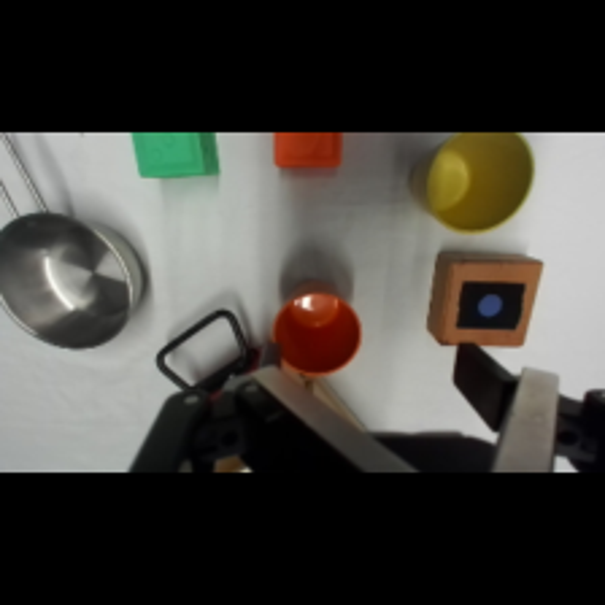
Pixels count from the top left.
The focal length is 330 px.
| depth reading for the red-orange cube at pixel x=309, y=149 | 10 in |
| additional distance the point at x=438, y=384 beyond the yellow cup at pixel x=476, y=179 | 3 in |
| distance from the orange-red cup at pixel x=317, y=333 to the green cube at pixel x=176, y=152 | 8 in |
